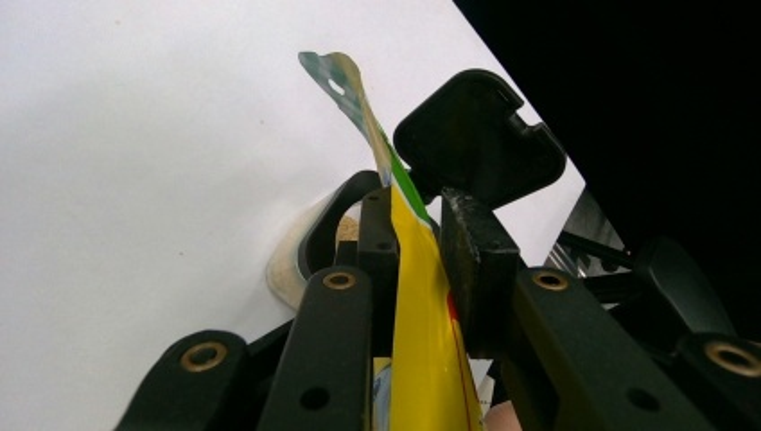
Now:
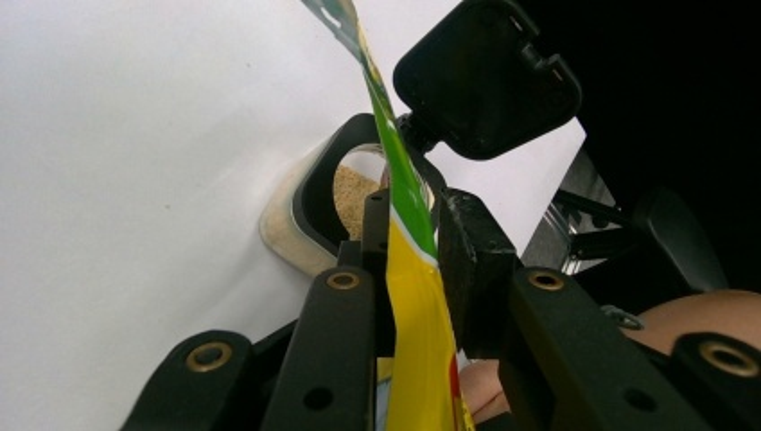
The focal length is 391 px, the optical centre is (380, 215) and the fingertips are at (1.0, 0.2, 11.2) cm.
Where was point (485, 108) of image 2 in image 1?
[479, 167]
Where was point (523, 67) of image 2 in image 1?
[511, 132]
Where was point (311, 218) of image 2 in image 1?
[314, 268]
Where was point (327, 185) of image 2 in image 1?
[330, 238]
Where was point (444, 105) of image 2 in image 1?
[441, 162]
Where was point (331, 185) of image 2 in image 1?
[334, 238]
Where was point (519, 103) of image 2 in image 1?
[509, 163]
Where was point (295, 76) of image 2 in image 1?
[303, 133]
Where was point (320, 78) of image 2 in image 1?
[326, 136]
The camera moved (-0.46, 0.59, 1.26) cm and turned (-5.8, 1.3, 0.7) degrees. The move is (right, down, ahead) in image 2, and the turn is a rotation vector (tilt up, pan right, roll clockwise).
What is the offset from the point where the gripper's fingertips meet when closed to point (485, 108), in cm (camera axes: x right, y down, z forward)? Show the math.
In image 1: (479, 167)
Lens distortion: small
With the camera's turn undone = (479, 167) rotated by (5.8, -1.3, -0.7) degrees = (470, 125)
Parallax in y = 125 - 108 = 17 px
Pixels from centre = 125 - 215 = -90 px
Depth = (focal length · move down - pixels from centre · move ahead) / parallax = (391 · 0.59 - (-90) · 1.26) / 17 = (230.69 - (-113.4)) / 17 = 344.09 / 17 = 20.2 cm
Right of the camera = (x - centre x) · depth / focal length = (485 - 380) · 20.2 / 391 = 5.4 cm
Down from the camera = (y - centre y) · depth / focal length = (108 - 215) · 20.2 / 391 = -5.5 cm
Offset = (right, down, depth) - fingertips = (5.4, -5.5, 20.2) - (1.0, 0.2, 11.2) = (4.4, -5.7, 9.0) cm
Would the fingertips close on that exact spot? no
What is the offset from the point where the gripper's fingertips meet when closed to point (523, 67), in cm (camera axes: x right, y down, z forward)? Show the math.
In image 1: (511, 132)
Lens distortion: small
With the camera's turn undone = (511, 132) rotated by (5.8, -1.3, -0.7) degrees = (503, 89)
Parallax in y = 89 - 67 = 22 px
Pixels from centre = 89 - 215 = -126 px
Depth = (focal length · move down - pixels from centre · move ahead) / parallax = (391 · 0.59 - (-126) · 1.26) / 22 = (230.69 - (-158.76)) / 22 = 389.45 / 22 = 17.7 cm
Right of the camera = (x - centre x) · depth / focal length = (523 - 380) · 17.7 / 391 = 6.5 cm
Down from the camera = (y - centre y) · depth / focal length = (67 - 215) · 17.7 / 391 = -6.7 cm
Offset = (right, down, depth) - fingertips = (6.5, -6.7, 17.7) - (1.0, 0.2, 11.2) = (5.5, -6.9, 6.5) cm
Would the fingertips close on that exact spot? no
